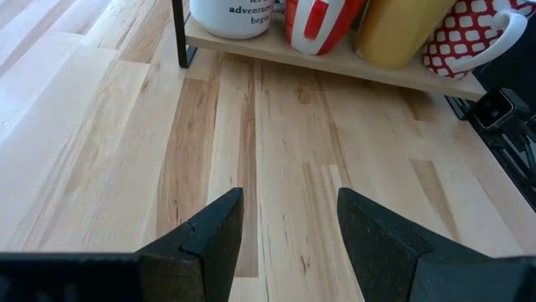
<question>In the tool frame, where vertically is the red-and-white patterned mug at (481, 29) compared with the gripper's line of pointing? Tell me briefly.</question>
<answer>Offset is 8.3 cm up.</answer>
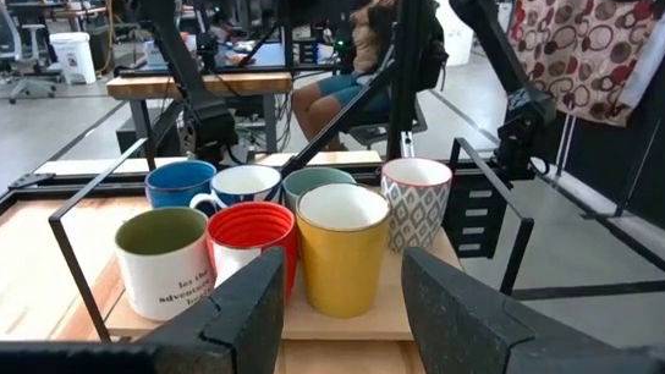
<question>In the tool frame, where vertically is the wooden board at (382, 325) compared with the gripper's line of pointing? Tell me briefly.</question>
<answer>Offset is 21.1 cm down.</answer>
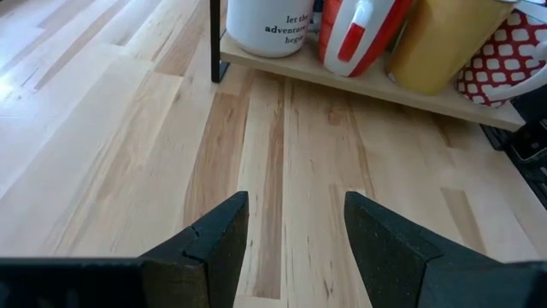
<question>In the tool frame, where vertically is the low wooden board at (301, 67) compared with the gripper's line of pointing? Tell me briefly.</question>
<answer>Offset is 4.2 cm up.</answer>
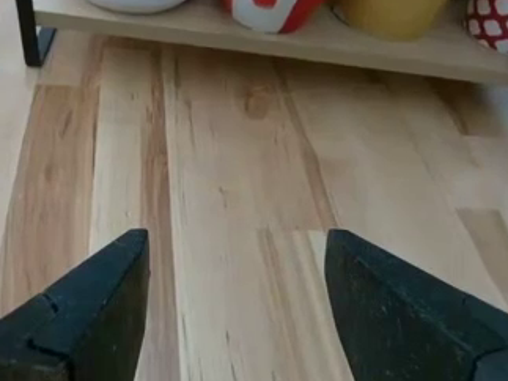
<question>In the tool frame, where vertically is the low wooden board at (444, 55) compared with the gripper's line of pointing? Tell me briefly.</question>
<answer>Offset is 0.5 cm up.</answer>
